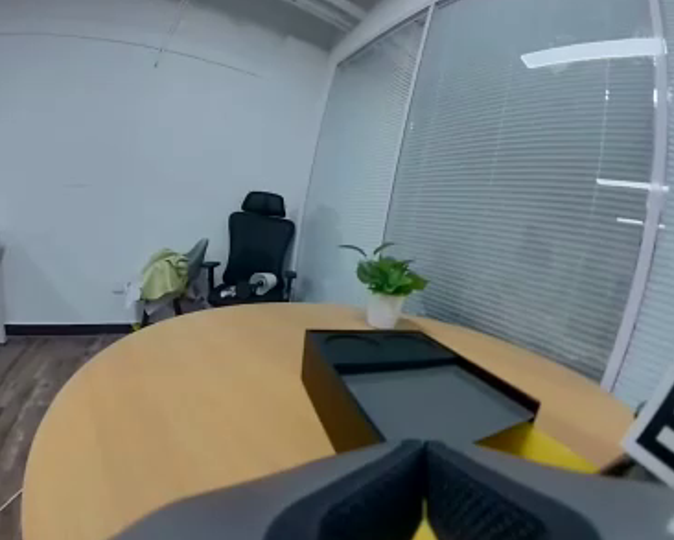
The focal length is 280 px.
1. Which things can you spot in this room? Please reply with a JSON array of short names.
["table", "potted plant", "open box", "office chair", "window blinds", "gripper"]
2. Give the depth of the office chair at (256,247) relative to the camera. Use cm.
221.1
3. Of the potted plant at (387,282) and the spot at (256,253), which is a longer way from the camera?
spot at (256,253)
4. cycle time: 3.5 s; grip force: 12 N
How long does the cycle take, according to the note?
The cycle time is 3.5 s.
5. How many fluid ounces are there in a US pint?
There are 16 US fluid ounces in a US pint.
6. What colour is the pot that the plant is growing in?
White
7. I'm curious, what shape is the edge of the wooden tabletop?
The tabletop has a rounded, curved edge.
